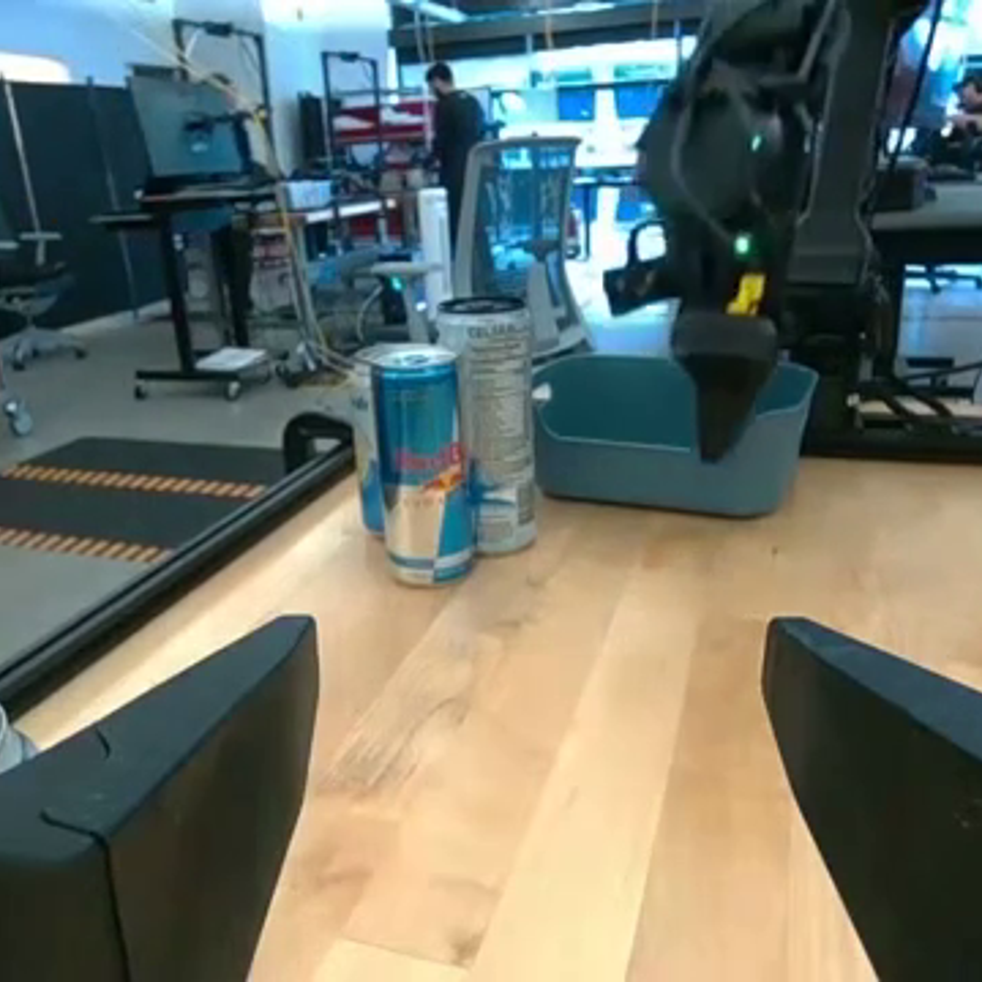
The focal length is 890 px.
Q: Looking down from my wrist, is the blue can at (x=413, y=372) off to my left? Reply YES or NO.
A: YES
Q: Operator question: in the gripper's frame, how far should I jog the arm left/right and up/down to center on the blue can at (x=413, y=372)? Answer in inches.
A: The gripper should go 2.0 in left and 2.1 in down.
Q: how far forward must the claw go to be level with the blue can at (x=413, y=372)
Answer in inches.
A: The blue can at (x=413, y=372): 16.7 in.
